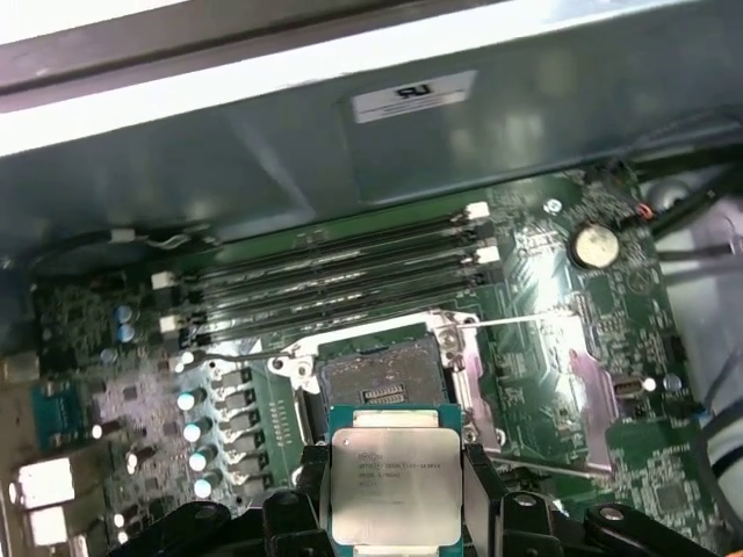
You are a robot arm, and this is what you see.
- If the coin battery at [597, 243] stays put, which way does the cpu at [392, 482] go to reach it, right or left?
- right
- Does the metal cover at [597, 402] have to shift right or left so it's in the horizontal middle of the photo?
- left
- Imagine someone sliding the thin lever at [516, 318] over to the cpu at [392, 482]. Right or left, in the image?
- left
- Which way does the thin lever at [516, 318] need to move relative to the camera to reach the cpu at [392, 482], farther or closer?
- closer
